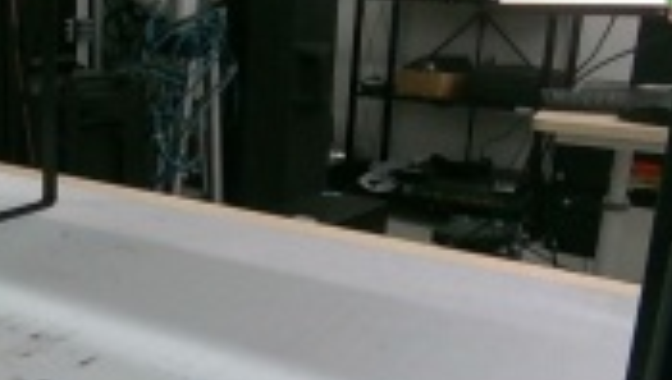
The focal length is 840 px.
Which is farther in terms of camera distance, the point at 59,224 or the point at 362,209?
the point at 362,209

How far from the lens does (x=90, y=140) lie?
5.797 feet

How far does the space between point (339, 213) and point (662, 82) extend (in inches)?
25.55

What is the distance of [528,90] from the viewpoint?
2953 mm

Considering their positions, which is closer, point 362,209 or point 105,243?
point 105,243

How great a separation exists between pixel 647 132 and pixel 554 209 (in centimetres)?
161.0

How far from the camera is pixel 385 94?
3070 mm

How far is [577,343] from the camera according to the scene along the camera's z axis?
0.363 m

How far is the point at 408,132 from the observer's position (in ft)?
11.044

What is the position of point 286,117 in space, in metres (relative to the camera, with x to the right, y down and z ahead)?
(-0.127, -0.175, 2.038)

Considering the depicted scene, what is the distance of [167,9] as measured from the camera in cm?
211.9

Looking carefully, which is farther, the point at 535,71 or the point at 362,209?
the point at 535,71

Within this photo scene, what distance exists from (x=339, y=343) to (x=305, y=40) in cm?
175.6

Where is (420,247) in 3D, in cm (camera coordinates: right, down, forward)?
(4.4, 3.2, 47.6)

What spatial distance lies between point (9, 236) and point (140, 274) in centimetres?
9.6

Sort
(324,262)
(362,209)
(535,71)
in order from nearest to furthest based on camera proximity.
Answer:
(324,262) < (362,209) < (535,71)

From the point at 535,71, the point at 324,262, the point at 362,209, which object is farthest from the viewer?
the point at 535,71

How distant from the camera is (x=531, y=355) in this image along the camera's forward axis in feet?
1.147

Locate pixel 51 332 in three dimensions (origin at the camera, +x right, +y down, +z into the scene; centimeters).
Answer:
(-11.5, 5.8, 32.4)

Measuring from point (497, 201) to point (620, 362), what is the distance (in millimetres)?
2566

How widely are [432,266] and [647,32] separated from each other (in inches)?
52.80

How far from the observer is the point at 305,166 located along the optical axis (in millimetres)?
2139

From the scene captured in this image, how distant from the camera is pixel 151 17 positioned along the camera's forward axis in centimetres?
209.3
